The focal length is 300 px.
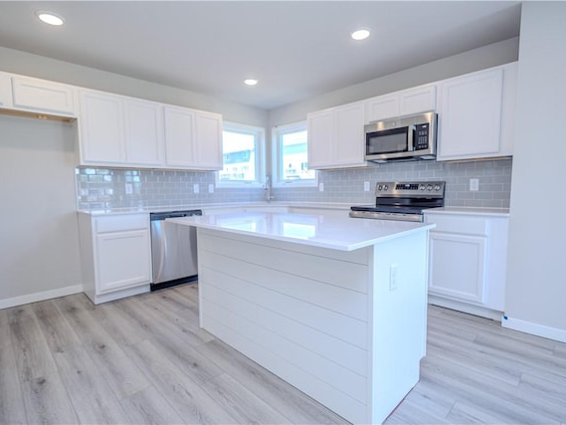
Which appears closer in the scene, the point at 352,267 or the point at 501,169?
the point at 352,267

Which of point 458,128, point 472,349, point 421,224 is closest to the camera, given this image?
point 421,224

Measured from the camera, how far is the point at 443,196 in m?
3.13

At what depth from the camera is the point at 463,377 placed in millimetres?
1754

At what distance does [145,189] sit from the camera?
12.2ft

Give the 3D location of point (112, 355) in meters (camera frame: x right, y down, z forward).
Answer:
(-1.16, 0.97, 2.04)

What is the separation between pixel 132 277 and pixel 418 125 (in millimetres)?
3285

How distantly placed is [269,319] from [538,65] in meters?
2.61

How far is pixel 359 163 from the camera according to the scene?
11.7 ft

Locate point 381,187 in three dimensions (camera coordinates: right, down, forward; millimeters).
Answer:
(1193, -301, 3631)

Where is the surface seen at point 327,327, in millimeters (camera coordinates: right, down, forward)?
(223, 578, 1499)

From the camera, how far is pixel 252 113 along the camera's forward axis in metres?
4.83

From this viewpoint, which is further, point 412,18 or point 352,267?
point 412,18

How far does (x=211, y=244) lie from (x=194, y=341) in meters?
0.73

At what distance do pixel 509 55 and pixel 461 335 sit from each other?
8.24ft

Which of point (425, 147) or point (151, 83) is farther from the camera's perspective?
point (151, 83)

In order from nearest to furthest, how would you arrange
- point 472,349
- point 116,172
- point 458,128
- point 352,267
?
point 352,267, point 472,349, point 458,128, point 116,172

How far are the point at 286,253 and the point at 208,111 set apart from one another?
311 centimetres

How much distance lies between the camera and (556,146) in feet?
6.92

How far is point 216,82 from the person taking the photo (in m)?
3.69

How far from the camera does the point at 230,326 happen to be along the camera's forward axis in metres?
2.14

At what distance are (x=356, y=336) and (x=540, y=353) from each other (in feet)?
5.10

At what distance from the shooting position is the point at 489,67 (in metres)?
2.84
